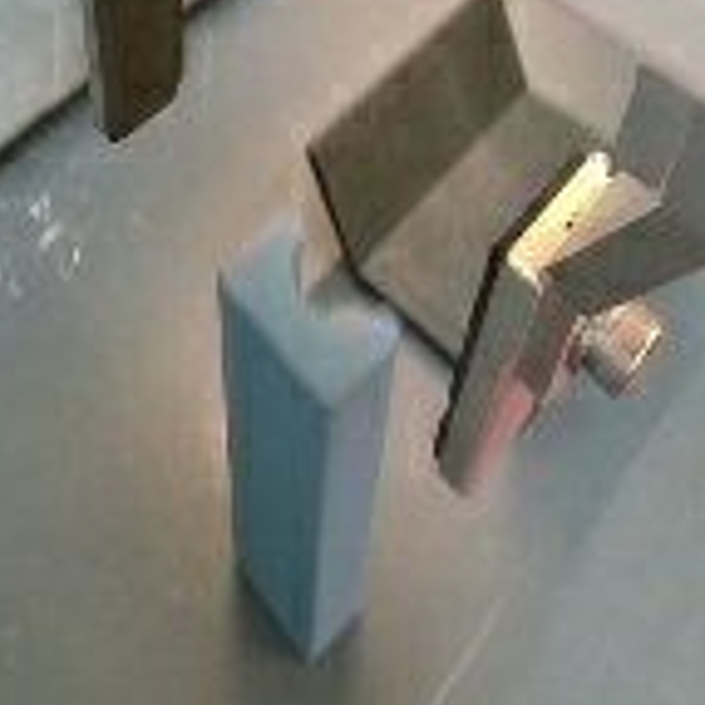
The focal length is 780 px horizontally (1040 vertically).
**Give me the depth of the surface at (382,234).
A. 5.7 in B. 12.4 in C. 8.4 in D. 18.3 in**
B.

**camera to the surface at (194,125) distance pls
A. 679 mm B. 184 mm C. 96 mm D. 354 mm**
D.

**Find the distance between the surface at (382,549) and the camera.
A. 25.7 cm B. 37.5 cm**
A.

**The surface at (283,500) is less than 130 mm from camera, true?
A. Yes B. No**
B.

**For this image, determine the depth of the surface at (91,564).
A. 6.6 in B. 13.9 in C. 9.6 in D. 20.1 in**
C.

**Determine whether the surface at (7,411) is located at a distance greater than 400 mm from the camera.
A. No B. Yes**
A.

